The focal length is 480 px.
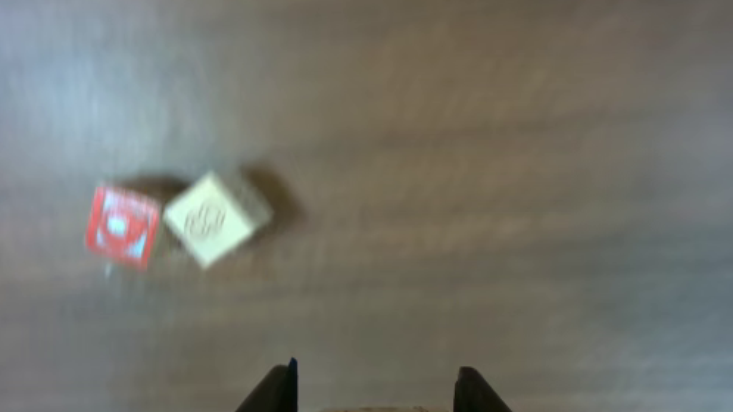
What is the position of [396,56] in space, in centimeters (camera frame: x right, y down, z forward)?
(1.4, -6.6, 21.2)

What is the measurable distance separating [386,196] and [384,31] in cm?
7.3

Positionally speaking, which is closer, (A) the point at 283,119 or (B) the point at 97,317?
(A) the point at 283,119

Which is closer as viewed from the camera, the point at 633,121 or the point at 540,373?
the point at 633,121

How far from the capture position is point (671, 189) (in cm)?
21.2

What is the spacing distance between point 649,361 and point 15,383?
33.6cm

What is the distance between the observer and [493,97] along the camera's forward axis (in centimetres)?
21.1

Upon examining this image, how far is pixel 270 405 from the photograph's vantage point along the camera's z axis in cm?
7.4

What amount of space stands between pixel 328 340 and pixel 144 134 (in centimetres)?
13.4

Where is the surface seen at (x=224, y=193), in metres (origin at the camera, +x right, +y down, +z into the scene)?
(-0.058, -0.005, 0.199)

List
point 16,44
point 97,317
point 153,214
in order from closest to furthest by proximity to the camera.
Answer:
point 153,214
point 16,44
point 97,317

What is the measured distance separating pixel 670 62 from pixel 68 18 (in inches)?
10.55

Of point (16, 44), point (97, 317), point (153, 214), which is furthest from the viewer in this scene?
point (97, 317)

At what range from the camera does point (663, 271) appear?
0.22 metres

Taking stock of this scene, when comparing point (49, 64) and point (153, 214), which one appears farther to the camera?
point (49, 64)

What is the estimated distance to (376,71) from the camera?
213mm

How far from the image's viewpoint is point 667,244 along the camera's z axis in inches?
8.56

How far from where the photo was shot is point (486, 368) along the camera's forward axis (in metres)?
0.24

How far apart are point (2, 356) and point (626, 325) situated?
32.7 cm

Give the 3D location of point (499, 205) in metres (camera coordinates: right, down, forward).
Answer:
(0.062, 0.000, 0.221)

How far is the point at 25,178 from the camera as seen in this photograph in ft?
0.78

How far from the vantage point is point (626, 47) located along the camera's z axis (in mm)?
203

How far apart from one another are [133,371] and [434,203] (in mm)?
184
